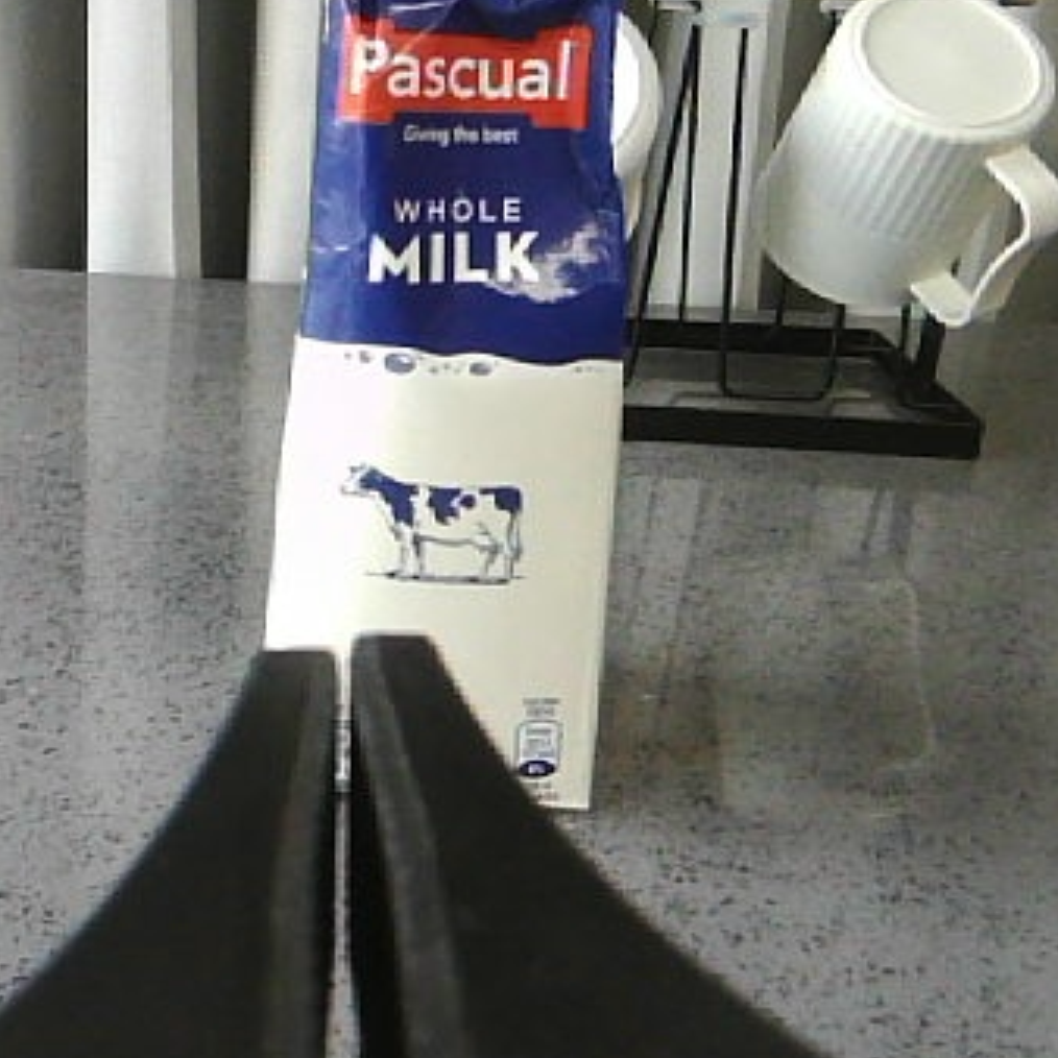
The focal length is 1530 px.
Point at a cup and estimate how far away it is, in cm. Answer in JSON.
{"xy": [921, 107], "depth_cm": 51.9}
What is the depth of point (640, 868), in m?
0.326
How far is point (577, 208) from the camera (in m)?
0.306
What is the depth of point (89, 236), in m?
0.814
